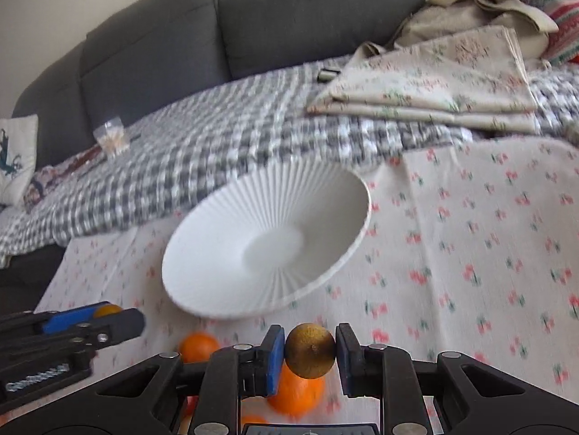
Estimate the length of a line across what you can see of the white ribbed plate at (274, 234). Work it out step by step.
Real span ≈ 20.9 cm
Edge pixels: (168, 294), (364, 184)
Apparent span = √((364 − 168)² + (294 − 184)²) = 225 px
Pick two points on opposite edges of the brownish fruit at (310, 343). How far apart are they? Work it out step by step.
Real span ≈ 2.3 cm
Edge pixels: (310, 323), (310, 379)
Apparent span = 379 − 323 = 56 px
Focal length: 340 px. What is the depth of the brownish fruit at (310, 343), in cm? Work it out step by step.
Distance = focal length × real span / apparent span = 340 × 2.3 / 56 = 14.0 cm
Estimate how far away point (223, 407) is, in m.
0.066
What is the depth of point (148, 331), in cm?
31.8
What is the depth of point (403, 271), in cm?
28.0
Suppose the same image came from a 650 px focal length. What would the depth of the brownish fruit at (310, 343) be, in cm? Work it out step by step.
Distance = focal length × real span / apparent span = 650 × 2.3 / 56 = 26.7 cm
